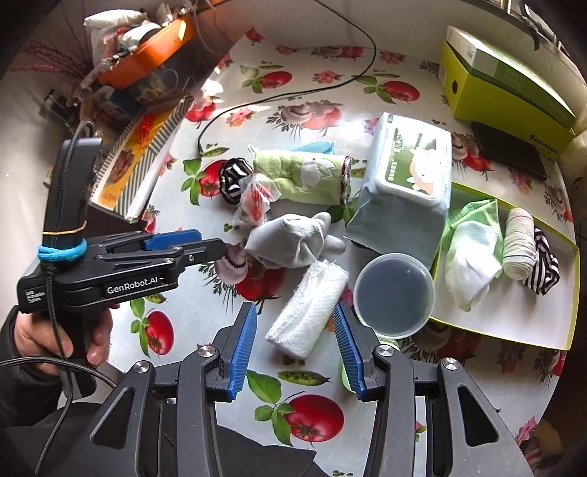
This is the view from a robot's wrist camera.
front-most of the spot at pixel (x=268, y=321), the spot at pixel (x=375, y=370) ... the spot at pixel (x=375, y=370)
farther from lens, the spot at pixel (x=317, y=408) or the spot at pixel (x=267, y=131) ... the spot at pixel (x=267, y=131)
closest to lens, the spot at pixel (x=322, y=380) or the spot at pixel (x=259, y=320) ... the spot at pixel (x=322, y=380)
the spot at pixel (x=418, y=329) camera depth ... 6.0 in
